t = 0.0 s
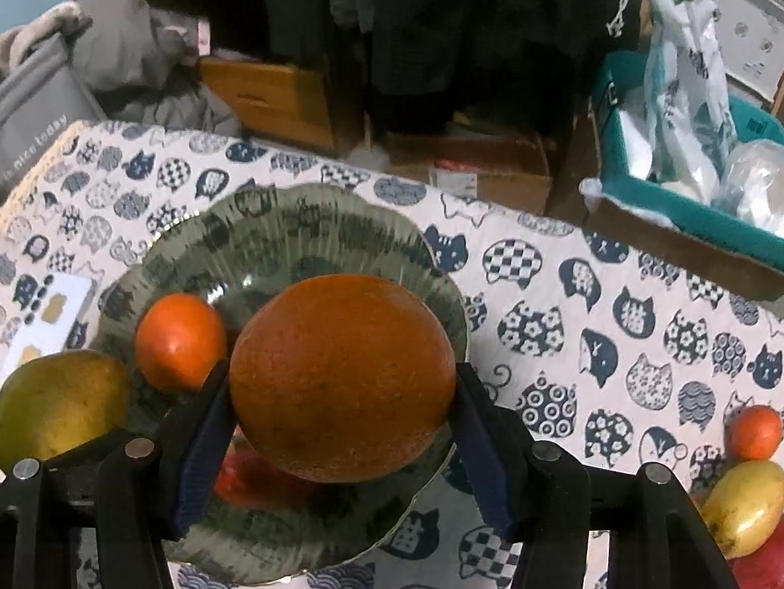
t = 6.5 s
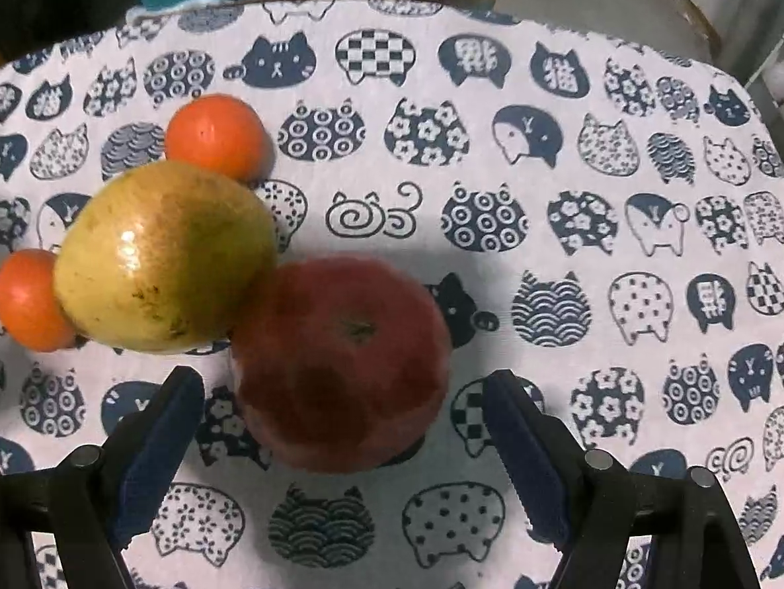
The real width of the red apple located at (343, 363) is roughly 6.2 cm.
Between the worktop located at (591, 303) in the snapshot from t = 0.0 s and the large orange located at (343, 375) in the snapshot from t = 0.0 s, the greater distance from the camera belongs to the worktop.
